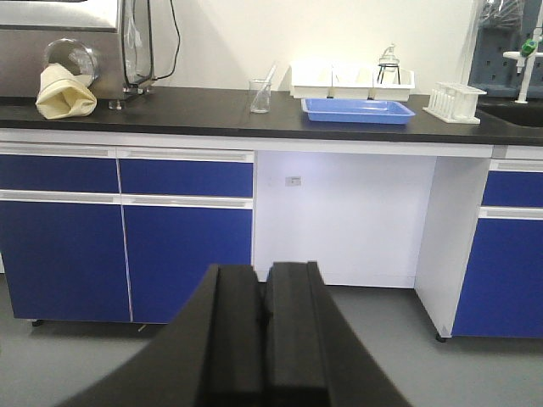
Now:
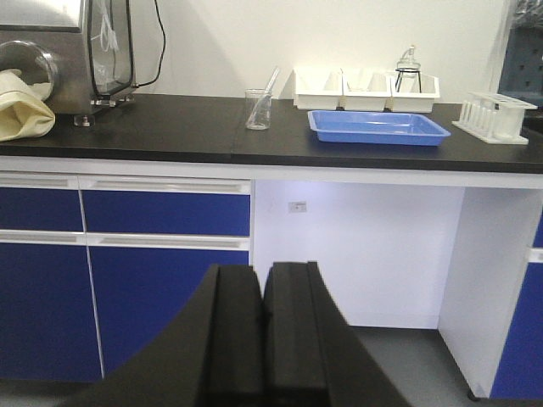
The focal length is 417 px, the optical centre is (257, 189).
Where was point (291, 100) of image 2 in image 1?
[288, 92]
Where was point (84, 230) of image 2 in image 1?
[119, 192]
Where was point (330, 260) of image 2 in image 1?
[322, 228]
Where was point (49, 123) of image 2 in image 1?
[92, 105]
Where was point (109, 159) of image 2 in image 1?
[142, 133]
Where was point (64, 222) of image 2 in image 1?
[104, 185]
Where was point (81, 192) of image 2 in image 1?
[118, 160]
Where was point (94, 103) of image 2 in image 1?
[126, 90]
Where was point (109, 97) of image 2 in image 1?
[137, 85]
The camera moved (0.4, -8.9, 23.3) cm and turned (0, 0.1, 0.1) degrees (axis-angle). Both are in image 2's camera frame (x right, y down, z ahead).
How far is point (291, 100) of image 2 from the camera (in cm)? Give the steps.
Same point in image 1: (288, 92)
Lens distortion: small
With the camera's turn undone = (288, 92) rotated by (0, -0.1, -0.1) degrees = (287, 92)
Parallax in y = 92 - 100 = -8 px, too small to triangulate
Depth ~ 154.4 cm
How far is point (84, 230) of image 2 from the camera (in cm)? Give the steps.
Same point in image 1: (119, 192)
Lens distortion: small
With the camera's turn undone = (119, 192) rotated by (0, -0.1, -0.1) degrees = (118, 192)
Parallax in y = 192 - 230 = -38 px
Pixels from centre = 192 - 189 = 3 px
Depth = (focal length * move down - pixels from centre * move ahead) / parallax = (417 * (-8.9) - 3 * 23.3) / (-38) = (-3711.3 - 69.9) / (-38) = -3781.2 / (-38) = 99.5 cm
